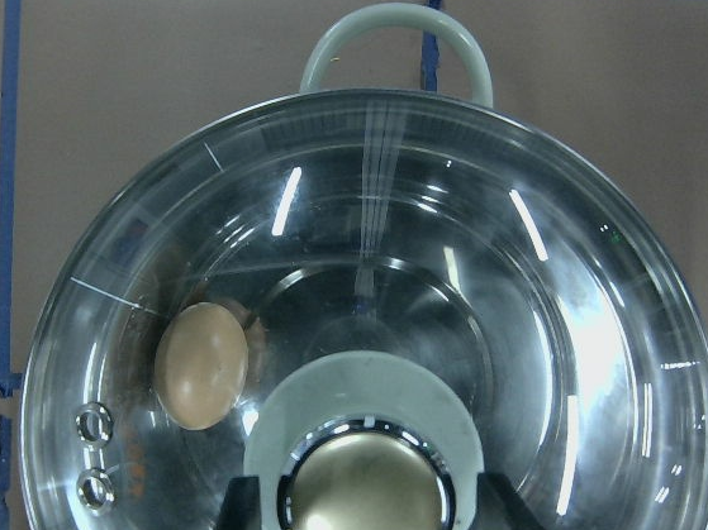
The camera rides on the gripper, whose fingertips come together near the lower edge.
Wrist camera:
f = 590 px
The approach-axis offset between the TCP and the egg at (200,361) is 10.4 cm.
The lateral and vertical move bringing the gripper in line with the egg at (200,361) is 6.7 cm to the left and 1.8 cm up.
